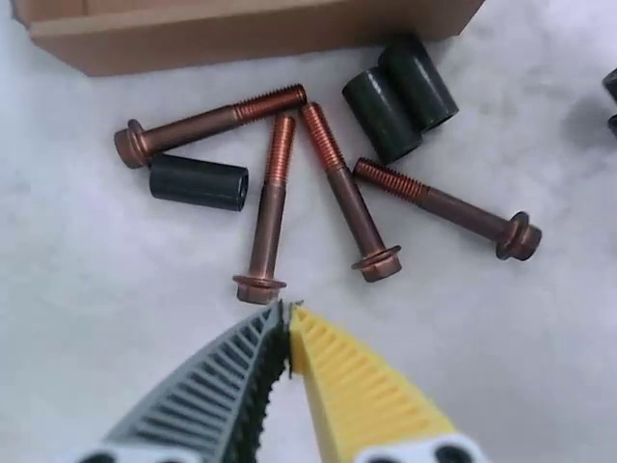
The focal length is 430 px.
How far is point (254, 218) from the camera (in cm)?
18.1
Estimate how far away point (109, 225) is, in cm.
18.0
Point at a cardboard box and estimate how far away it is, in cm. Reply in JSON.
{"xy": [106, 38], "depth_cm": 14.6}
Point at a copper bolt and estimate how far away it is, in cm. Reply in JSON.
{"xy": [138, 144], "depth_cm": 16.3}
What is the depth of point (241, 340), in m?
0.110
